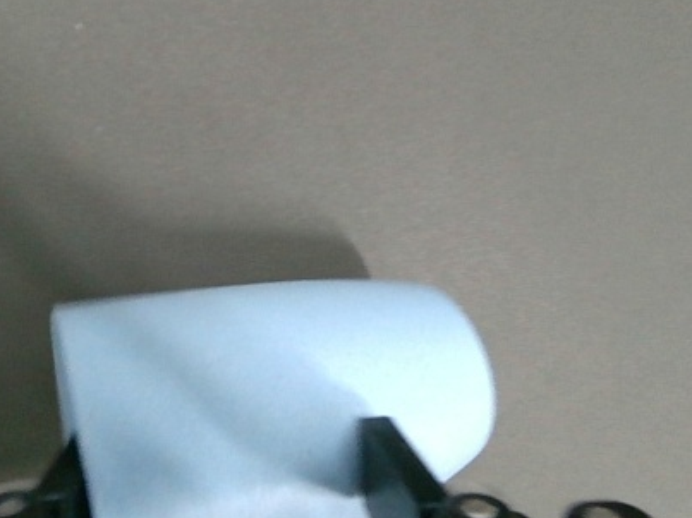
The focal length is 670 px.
Input: sideways and vertical correction to aim the gripper at the cup at <263, 417>, in m? Positive means right and up.
Output: [0.006, 0.024]
